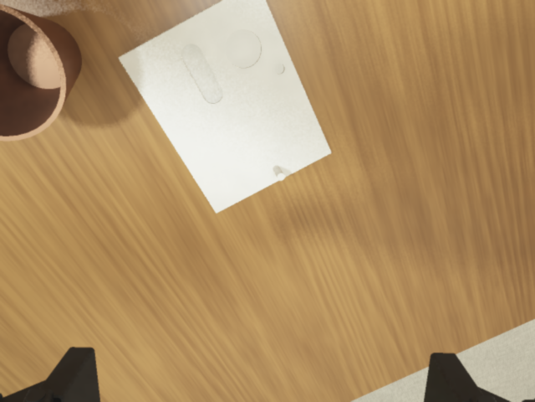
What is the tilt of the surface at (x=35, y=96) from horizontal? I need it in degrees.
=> 83
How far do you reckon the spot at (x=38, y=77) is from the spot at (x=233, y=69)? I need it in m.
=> 0.159
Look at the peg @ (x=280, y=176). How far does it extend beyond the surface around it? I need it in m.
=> 0.022
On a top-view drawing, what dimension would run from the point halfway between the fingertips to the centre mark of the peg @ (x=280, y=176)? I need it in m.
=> 0.067
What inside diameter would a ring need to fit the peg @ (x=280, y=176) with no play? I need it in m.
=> 0.007
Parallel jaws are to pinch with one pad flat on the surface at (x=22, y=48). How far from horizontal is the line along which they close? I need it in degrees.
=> 90
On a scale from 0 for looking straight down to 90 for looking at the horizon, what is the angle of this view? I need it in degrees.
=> 27
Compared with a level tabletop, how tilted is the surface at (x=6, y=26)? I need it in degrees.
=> 83
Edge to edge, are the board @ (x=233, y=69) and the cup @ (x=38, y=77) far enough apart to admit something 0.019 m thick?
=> yes
